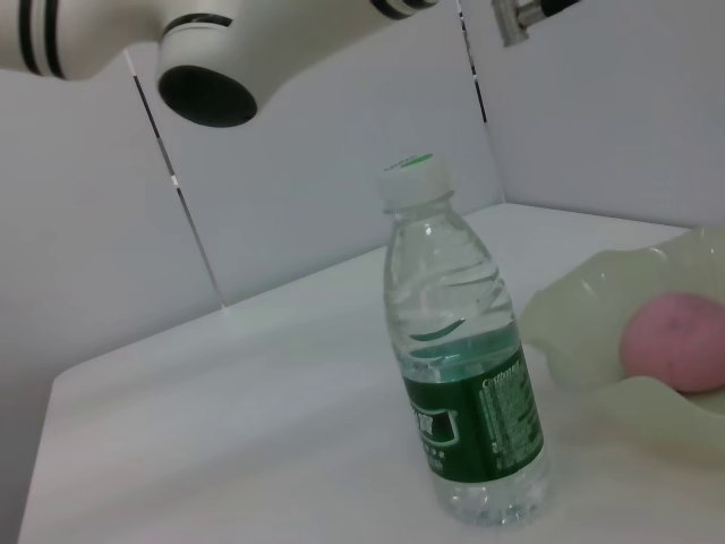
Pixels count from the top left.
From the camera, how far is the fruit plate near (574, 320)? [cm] It's about 43.8 cm away.
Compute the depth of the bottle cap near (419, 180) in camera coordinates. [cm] It's about 29.2 cm away.
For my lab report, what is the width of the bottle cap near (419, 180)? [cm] Close to 2.0 cm.
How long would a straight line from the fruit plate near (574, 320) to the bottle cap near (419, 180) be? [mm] About 195 mm apart.
